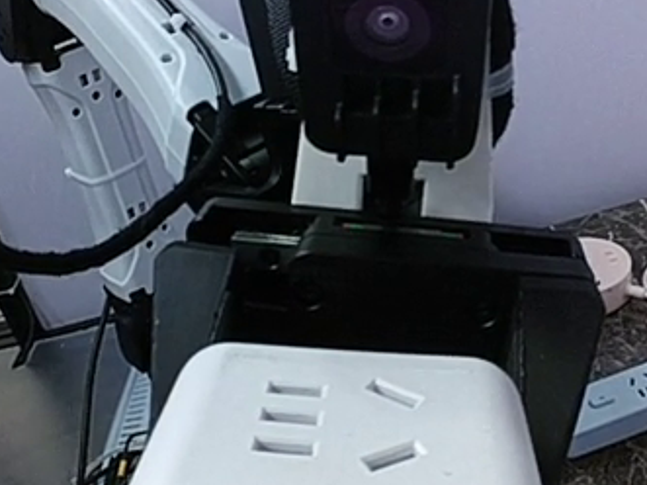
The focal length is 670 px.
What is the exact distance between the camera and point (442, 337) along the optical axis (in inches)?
6.09

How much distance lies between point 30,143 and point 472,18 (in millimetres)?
687

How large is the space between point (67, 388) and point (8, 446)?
0.10m

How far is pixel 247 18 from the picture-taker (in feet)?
0.83

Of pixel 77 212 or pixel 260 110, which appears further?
pixel 77 212

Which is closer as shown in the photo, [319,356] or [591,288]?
[319,356]

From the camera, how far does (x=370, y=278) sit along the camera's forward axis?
151 mm

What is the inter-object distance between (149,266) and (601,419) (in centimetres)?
34.6

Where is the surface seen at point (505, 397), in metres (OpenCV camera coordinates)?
(0.028, 0.024, 0.100)

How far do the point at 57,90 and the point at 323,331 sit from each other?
0.34 m

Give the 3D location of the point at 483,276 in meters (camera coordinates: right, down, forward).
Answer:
(0.036, 0.008, 0.146)

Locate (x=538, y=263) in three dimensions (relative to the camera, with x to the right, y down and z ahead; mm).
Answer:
(50, 5, 149)

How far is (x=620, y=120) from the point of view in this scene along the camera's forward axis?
0.74 meters

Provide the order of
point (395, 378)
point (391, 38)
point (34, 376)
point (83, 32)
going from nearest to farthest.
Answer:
point (395, 378), point (391, 38), point (83, 32), point (34, 376)

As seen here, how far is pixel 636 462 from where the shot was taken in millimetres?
416

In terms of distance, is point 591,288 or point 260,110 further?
point 260,110

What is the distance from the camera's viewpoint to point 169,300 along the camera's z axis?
144mm

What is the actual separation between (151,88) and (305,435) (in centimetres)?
25.8

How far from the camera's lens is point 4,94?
0.67 meters

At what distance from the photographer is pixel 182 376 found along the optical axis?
0.335 feet

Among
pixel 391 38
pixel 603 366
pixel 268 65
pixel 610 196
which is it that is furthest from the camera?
pixel 610 196

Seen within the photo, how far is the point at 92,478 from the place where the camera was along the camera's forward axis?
537mm

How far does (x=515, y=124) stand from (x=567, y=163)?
0.286 feet
